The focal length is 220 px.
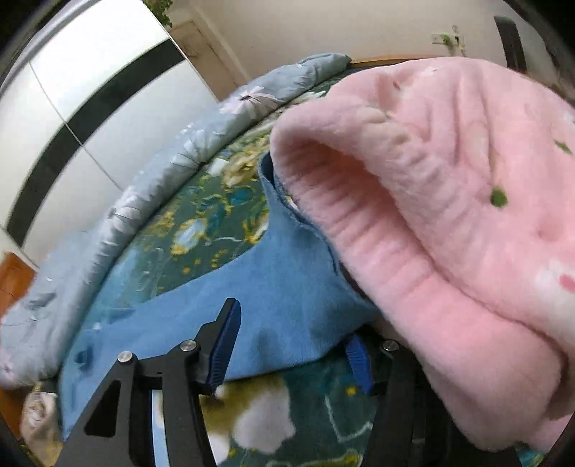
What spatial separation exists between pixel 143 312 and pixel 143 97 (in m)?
1.732

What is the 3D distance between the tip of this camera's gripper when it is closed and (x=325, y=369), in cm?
4.4

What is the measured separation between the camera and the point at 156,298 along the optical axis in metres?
0.230

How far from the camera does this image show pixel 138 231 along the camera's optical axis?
0.432m

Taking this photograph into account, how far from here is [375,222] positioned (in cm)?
6.0

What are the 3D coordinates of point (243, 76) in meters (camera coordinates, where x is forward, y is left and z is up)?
(2.531, 0.655, 2.563)

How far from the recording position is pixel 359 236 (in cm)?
6.2

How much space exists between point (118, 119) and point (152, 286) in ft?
5.417

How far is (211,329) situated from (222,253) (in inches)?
5.60

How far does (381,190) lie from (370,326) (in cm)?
6.1

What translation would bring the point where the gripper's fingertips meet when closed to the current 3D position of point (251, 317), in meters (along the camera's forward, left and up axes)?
(0.018, 0.026, -0.013)

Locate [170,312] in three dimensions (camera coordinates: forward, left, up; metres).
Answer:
(0.199, 0.122, -0.069)

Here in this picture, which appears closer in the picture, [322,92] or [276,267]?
[276,267]

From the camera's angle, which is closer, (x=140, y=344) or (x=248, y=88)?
(x=140, y=344)

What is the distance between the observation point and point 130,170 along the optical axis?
1.284 m

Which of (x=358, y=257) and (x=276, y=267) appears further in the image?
(x=276, y=267)

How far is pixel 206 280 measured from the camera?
20.0cm

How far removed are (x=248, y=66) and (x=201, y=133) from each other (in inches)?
116.77

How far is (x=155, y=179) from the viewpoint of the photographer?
0.421 meters

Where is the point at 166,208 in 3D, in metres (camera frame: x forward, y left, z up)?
(0.432, 0.268, 0.085)

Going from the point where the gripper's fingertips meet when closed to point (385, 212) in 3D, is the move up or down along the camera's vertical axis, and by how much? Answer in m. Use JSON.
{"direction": "up", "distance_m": 0.046}

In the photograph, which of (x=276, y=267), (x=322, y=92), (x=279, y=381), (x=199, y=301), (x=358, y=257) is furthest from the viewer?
(x=322, y=92)

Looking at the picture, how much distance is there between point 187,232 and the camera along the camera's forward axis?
0.984 feet

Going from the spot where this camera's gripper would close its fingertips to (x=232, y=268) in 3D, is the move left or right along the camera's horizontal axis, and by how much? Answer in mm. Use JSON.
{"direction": "left", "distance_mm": 49}

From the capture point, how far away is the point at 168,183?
1.386 feet

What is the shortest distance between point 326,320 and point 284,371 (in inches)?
2.20

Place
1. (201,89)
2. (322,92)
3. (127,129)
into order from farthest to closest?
(201,89) > (127,129) > (322,92)
